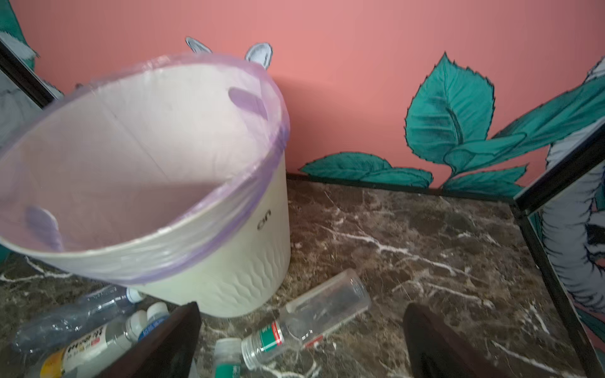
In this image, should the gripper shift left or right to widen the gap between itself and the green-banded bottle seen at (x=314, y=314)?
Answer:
left
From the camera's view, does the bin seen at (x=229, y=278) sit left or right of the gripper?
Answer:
left
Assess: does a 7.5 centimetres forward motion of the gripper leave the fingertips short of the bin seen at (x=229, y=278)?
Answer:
yes
